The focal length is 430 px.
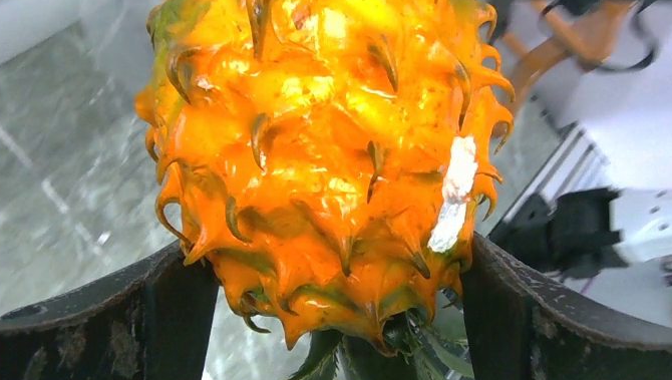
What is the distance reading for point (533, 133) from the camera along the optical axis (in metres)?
0.645

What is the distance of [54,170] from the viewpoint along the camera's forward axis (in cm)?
35.8

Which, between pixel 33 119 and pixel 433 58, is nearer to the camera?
pixel 433 58

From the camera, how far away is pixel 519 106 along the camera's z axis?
595mm

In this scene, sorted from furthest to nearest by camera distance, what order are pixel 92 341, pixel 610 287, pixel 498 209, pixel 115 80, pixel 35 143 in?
pixel 610 287 → pixel 498 209 → pixel 115 80 → pixel 35 143 → pixel 92 341

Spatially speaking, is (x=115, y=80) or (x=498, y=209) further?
(x=498, y=209)

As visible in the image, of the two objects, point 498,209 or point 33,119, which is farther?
point 498,209

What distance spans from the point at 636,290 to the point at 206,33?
76.6 cm

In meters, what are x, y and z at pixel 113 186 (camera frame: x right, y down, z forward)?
(-0.186, -0.003, 0.374)

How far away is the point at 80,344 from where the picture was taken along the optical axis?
0.060m

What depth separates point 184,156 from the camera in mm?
91

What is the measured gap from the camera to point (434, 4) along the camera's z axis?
0.095m

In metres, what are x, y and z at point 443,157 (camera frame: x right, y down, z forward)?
(0.024, -0.007, 0.094)

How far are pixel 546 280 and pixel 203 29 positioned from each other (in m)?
0.090

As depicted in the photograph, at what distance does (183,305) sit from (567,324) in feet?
0.241

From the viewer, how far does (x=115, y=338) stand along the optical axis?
0.069 m

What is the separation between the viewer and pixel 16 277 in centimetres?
32.9

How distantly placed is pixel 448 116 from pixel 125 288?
7.5 centimetres

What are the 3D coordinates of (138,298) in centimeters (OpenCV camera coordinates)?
(-3.9, 2.2, 8.9)

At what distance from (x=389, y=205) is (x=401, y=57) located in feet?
0.102

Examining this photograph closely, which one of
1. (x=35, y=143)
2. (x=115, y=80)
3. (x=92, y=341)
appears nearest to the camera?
(x=92, y=341)

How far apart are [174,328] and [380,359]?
59 millimetres

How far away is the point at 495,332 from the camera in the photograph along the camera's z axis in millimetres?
81
